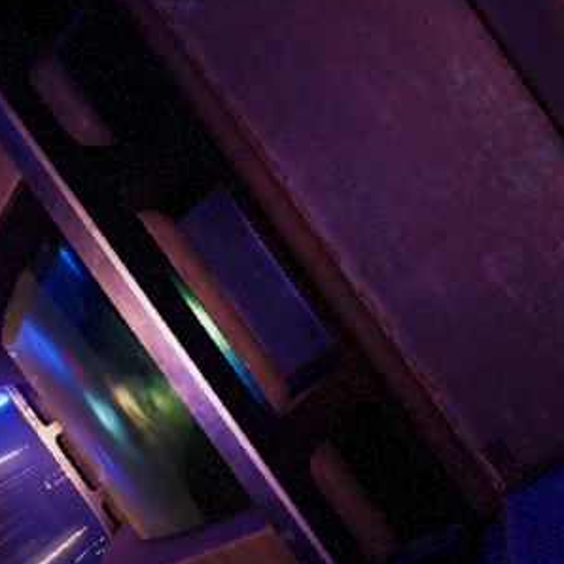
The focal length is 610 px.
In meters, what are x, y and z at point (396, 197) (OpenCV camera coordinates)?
(0.21, -0.15, 1.04)

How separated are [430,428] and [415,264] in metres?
0.39

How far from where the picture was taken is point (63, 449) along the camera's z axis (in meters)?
4.54

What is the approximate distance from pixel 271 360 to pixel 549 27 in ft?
3.02

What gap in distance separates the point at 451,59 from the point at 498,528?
904 millimetres

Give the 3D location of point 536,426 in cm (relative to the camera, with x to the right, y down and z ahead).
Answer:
(46, 26, 102)

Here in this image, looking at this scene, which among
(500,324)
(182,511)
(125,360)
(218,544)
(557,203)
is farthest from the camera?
(182,511)

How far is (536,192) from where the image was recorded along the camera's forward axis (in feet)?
3.14

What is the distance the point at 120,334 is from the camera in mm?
1939

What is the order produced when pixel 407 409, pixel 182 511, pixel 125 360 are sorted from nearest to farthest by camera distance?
pixel 407 409
pixel 125 360
pixel 182 511

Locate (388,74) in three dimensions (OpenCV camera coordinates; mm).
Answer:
(189, -353, 1017)

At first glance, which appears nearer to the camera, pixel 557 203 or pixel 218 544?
pixel 557 203

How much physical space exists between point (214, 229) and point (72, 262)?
817 millimetres

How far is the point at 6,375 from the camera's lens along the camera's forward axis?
3421 mm

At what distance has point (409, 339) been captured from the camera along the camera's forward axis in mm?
1076

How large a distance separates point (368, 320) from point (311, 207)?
0.28 meters

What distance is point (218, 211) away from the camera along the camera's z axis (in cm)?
127

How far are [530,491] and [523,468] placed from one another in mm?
43

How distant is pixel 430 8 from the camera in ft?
3.20

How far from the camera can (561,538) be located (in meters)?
0.88

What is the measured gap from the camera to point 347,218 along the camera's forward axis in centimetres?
108

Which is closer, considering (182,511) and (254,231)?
(254,231)
